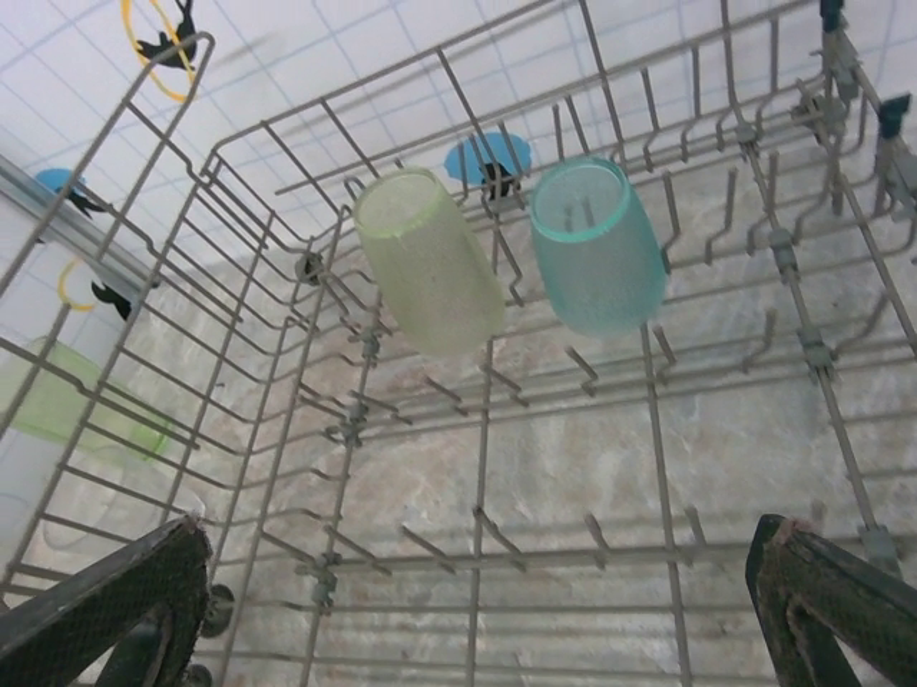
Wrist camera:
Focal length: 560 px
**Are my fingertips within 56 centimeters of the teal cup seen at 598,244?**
yes

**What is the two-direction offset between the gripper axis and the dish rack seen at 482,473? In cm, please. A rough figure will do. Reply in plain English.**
In the gripper's frame, pointing the fingers straight at the dish rack seen at 482,473 calls for a shift of 1 centimeter right and 18 centimeters down.

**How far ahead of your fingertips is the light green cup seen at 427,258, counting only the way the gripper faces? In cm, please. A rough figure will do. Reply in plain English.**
Projected onto the approach axis, the distance from the fingertips to the light green cup seen at 427,258 comes to 24 centimeters.

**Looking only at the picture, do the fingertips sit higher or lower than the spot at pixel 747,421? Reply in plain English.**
The fingertips are lower in the picture.

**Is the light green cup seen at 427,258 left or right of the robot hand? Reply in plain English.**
Relative to the end effector, the light green cup seen at 427,258 falls on the left.

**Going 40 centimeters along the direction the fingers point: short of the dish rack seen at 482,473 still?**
no

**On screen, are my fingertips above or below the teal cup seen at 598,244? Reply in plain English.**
In the picture, the fingertips are below the teal cup seen at 598,244.

